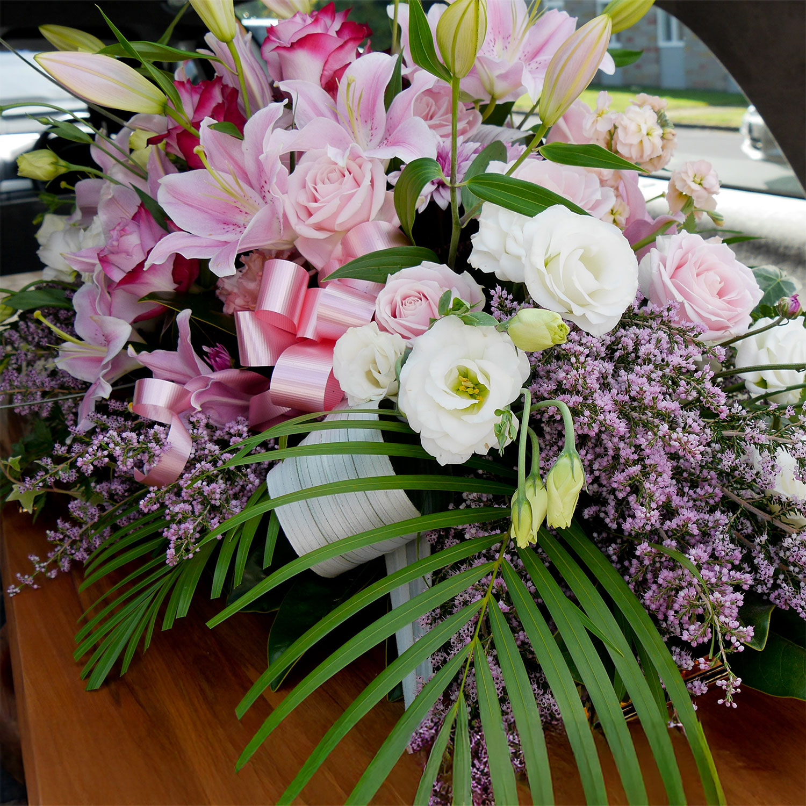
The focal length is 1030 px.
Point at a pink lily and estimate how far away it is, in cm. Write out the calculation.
Position in the image: (228, 196)
Opposite edges: (148, 267), (283, 105)
Apparent size = √((283 - 148)² + (267 - 105)²) = 211 px
Real size ≈ 14.5 cm
Depth = focal length × real size / apparent size = 1030 × 14.5 / 211 = 70.8 cm
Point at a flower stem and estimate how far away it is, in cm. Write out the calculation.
Position in the image: (453, 174)
Opposite edges: (451, 267), (454, 76)
Apparent size = √((454 - 451)² + (267 - 76)²) = 191 px
Real size ≈ 11.9 cm
Depth = focal length × real size / apparent size = 1030 × 11.9 / 191 = 64.2 cm
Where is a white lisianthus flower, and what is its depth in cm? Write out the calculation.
Position in the image: (460, 387)
Opposite edges: (436, 458), (480, 327)
Apparent size = √((480 - 436)² + (458 - 327)²) = 138 px
Real size ≈ 7.4 cm
Depth = focal length × real size / apparent size = 1030 × 7.4 / 138 = 55.2 cm
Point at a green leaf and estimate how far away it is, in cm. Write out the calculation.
Position in the image: (359, 605)
Opposite edges: (235, 709), (499, 535)
Apparent size = √((499 - 235)² + (709 - 535)²) = 316 px
Real size ≈ 17.3 cm
Depth = focal length × real size / apparent size = 1030 × 17.3 / 316 = 56.4 cm
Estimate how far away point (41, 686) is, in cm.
70.3
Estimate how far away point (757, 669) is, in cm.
61.7
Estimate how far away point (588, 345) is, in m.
0.618
